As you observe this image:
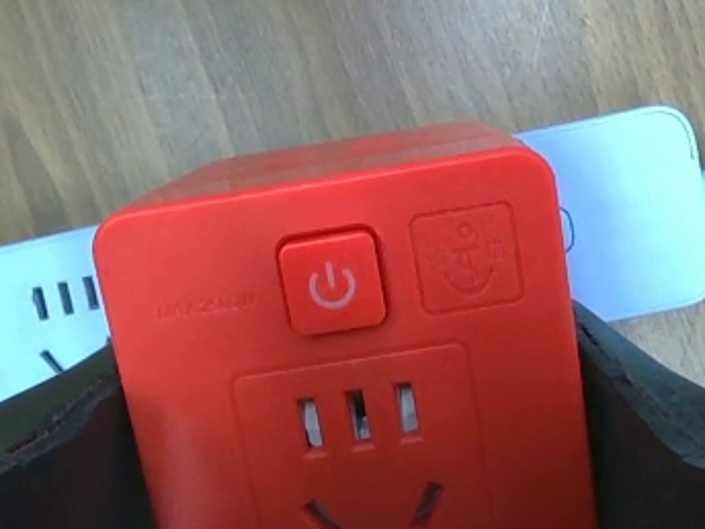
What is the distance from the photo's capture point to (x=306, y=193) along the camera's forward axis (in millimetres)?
99

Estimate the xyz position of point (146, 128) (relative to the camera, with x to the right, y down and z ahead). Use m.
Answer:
(-0.053, -0.035, 0.210)

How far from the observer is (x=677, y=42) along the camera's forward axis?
0.613ft

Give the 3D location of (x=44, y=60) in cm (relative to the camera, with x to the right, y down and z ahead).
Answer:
(-8.0, -5.3, 21.2)

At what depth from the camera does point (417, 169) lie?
9.8 cm

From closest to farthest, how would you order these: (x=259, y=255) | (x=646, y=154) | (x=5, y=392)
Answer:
1. (x=259, y=255)
2. (x=646, y=154)
3. (x=5, y=392)

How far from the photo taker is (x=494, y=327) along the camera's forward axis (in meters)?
0.10

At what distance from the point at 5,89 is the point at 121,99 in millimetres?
32

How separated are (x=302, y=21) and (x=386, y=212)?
0.12 meters

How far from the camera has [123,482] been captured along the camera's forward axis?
112 millimetres

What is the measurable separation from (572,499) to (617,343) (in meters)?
0.02

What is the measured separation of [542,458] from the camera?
10.5 centimetres

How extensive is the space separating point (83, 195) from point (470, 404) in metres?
0.14

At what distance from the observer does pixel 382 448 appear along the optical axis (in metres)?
0.11

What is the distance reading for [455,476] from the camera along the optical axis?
0.11 m

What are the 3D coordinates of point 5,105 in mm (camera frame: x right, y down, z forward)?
(-91, -42, 216)

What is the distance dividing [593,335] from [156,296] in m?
0.06

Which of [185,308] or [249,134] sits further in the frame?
[249,134]

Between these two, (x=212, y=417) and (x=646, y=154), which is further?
(x=646, y=154)

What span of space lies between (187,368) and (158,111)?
0.12 metres

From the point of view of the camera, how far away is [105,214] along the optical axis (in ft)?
0.71

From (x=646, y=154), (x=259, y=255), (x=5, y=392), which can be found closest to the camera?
(x=259, y=255)

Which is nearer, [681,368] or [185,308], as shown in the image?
[185,308]
